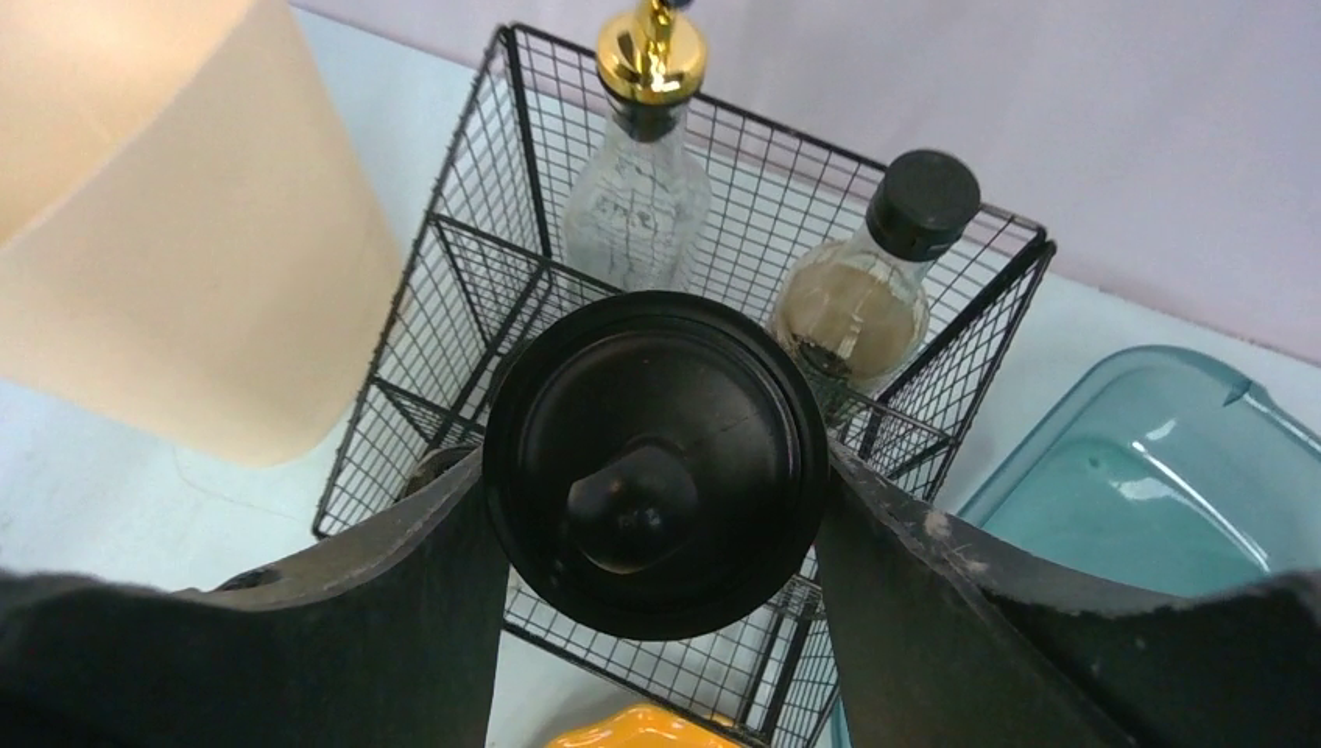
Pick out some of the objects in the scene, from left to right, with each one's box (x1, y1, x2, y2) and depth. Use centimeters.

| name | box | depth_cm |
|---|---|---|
| glass bottle gold spout | [597, 0, 707, 106] | 20.6 |
| teal plastic container | [960, 346, 1321, 597] | 47.8 |

